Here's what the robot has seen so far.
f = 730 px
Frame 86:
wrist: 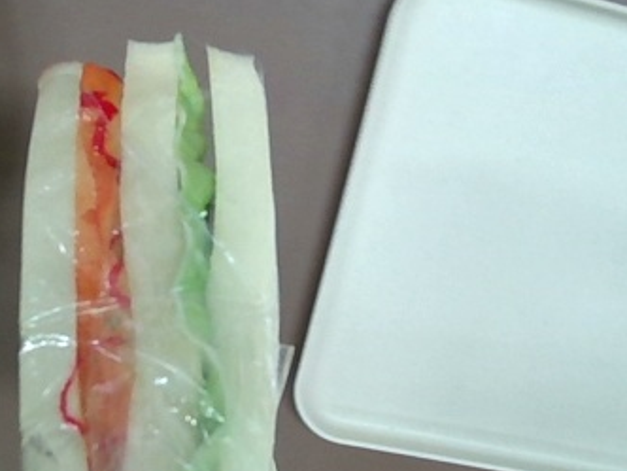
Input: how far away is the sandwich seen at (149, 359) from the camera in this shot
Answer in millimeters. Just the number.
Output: 109
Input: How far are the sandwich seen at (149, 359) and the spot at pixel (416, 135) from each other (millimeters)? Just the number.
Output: 302
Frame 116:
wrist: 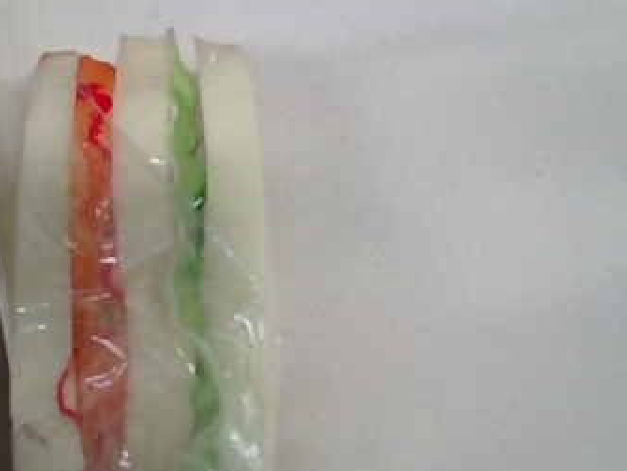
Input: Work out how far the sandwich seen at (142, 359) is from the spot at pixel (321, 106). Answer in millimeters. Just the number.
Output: 114
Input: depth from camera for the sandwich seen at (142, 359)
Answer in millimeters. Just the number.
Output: 106
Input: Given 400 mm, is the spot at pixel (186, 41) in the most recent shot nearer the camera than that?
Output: yep
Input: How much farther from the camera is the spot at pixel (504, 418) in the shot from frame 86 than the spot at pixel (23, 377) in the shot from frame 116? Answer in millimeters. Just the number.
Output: 338
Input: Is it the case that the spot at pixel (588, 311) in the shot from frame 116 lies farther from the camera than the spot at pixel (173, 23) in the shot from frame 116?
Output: yep
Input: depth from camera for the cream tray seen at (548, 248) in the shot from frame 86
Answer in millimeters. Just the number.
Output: 417
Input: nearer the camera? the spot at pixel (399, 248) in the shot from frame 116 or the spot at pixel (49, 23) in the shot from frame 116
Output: spot at pixel (49, 23) in the shot from frame 116
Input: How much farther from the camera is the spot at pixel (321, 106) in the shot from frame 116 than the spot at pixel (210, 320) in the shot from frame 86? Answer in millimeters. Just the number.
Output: 88
